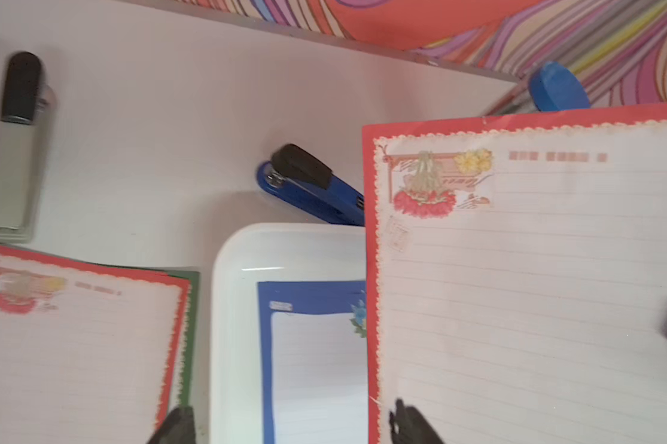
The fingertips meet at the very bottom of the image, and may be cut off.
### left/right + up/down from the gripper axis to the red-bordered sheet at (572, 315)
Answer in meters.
right 0.131, down 0.040

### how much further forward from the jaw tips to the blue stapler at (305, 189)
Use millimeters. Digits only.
346

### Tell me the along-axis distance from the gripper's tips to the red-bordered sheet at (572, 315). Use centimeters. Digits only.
8.2

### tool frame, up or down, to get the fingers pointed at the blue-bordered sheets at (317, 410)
down

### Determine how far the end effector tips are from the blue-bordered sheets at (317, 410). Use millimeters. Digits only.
324

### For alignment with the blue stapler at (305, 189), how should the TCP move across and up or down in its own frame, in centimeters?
right 1.7, down 10.2

